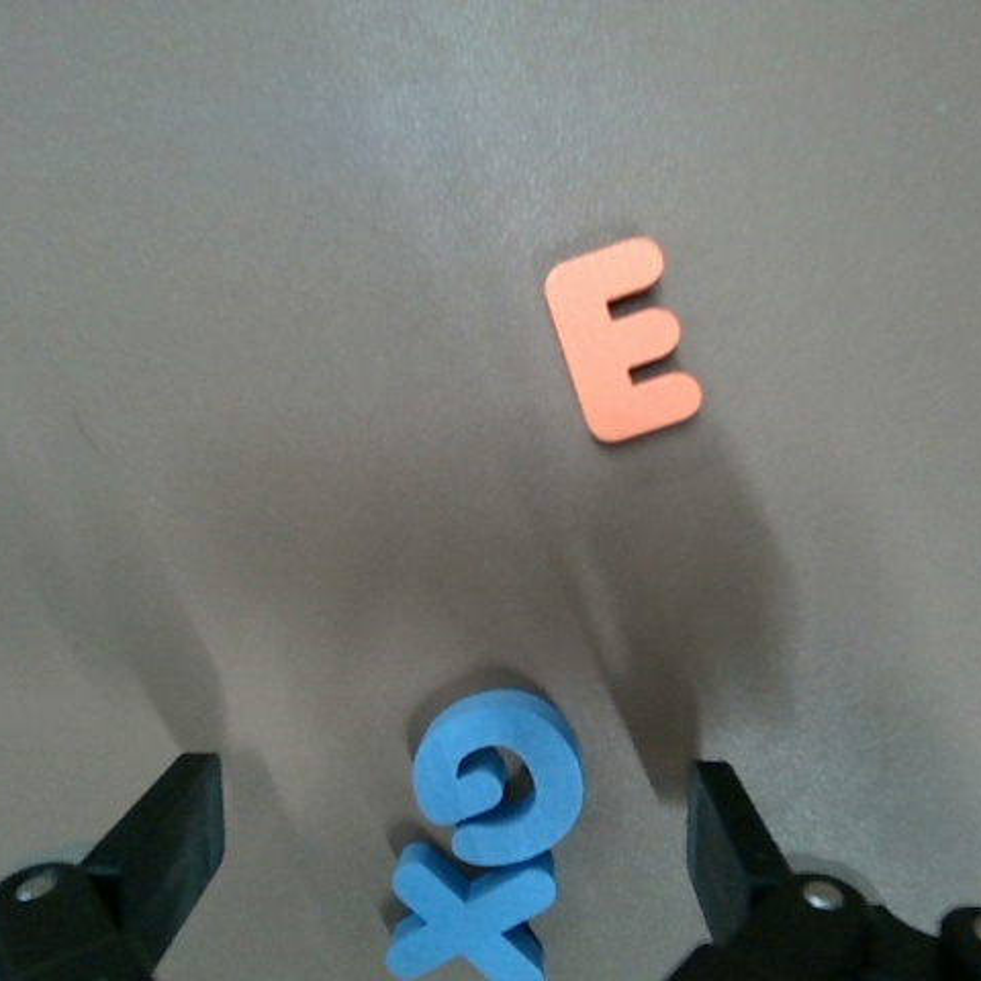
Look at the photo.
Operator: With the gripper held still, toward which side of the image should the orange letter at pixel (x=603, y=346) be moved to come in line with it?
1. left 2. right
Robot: 1
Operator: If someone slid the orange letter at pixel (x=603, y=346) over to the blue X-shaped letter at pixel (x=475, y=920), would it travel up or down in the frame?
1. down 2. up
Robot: 1
